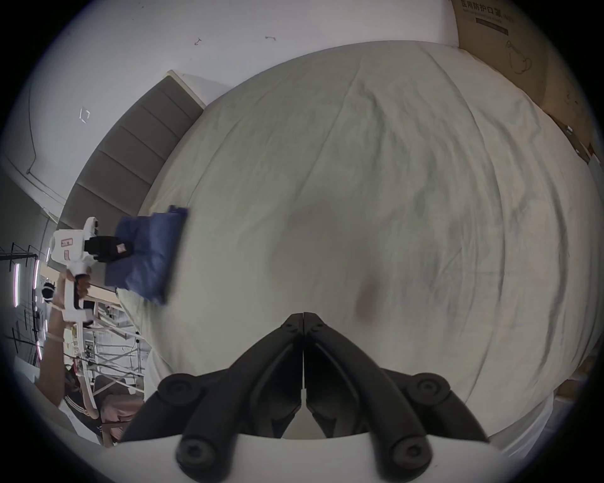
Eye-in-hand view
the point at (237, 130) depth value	34.8 centimeters
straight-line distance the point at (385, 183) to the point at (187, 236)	30.6 centimeters
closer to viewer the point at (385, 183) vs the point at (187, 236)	the point at (385, 183)
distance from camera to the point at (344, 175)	18.5 centimeters
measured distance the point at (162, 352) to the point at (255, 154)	38.8 centimeters
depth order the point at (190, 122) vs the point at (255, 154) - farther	the point at (190, 122)
